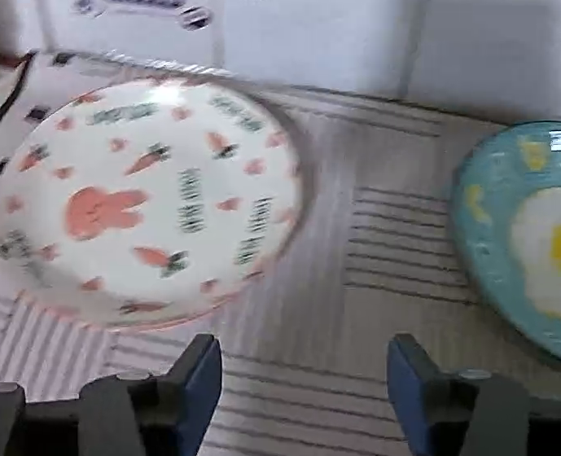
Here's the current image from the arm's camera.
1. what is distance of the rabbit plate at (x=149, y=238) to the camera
0.432m.
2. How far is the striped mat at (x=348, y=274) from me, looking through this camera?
0.426m.
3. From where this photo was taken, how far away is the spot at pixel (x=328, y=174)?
0.467m.
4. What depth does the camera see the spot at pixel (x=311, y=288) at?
0.419m.
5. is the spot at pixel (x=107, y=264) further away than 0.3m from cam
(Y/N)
Y.
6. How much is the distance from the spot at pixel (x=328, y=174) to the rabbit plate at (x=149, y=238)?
0.144m.
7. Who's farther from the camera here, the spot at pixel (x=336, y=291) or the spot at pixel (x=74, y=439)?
The spot at pixel (x=336, y=291).
